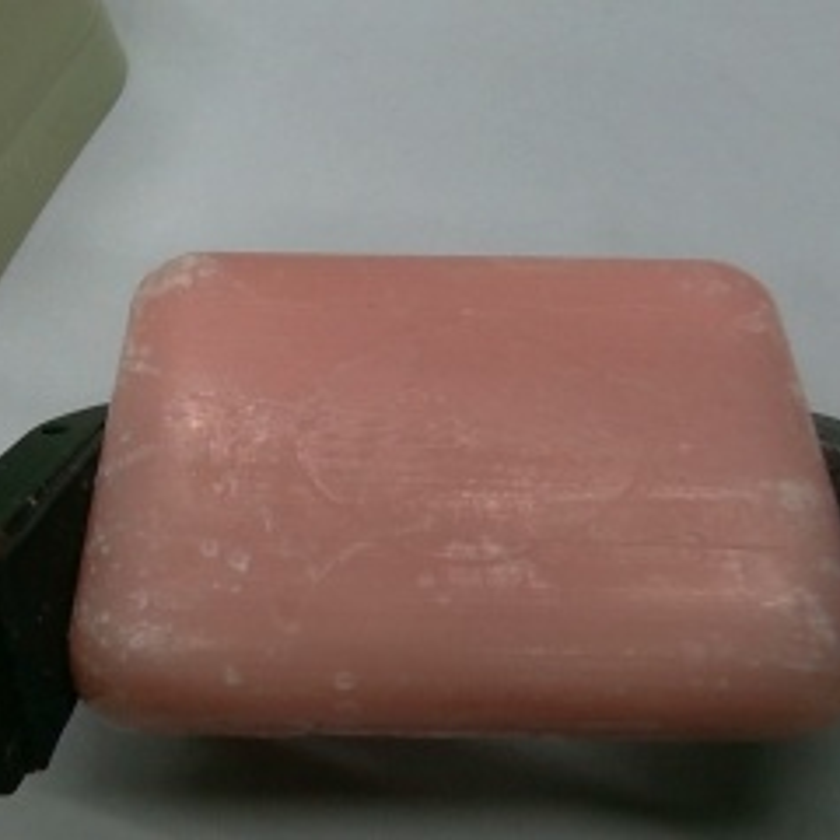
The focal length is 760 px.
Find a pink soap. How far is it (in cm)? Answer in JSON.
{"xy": [467, 516], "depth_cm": 6.4}
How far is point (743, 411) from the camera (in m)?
0.07
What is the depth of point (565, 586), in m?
0.06
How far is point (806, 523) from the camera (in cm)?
6.5
